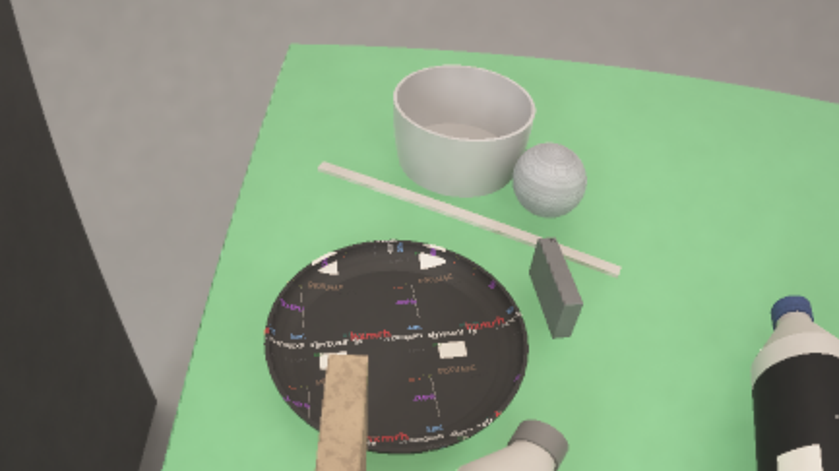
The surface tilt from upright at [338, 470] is 90 deg.
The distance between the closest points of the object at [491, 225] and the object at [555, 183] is 15 millimeters.
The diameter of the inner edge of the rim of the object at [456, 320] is 155 millimeters.
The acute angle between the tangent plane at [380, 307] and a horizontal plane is 0 deg.
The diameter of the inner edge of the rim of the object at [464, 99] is 106 millimeters.
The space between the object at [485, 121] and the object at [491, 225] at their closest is 10 millimeters.
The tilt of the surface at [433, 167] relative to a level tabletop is 83 deg.
